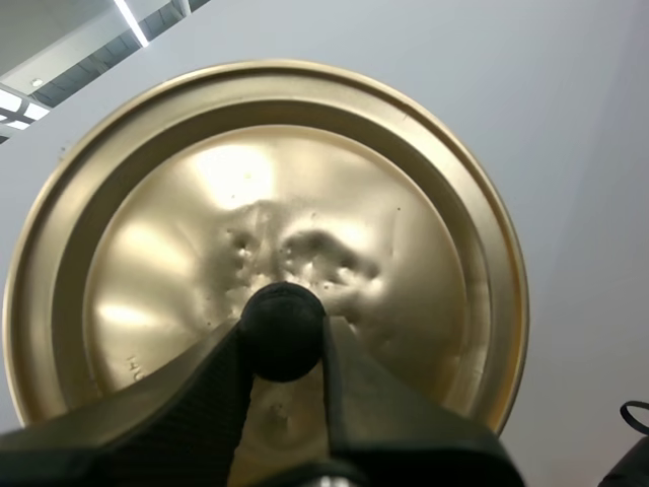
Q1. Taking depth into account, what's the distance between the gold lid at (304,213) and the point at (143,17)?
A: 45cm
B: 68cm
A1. A: 45cm

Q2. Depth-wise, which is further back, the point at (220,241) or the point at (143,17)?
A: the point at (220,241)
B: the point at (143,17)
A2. B: the point at (143,17)

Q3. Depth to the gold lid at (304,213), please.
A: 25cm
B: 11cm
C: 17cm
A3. C: 17cm

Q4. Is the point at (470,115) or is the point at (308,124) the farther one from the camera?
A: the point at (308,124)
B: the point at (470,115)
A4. B: the point at (470,115)

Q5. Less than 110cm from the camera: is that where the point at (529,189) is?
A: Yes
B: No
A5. A: Yes

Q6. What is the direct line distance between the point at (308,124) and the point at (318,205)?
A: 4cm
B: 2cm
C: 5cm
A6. A: 4cm

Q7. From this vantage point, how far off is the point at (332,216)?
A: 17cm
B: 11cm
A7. A: 17cm

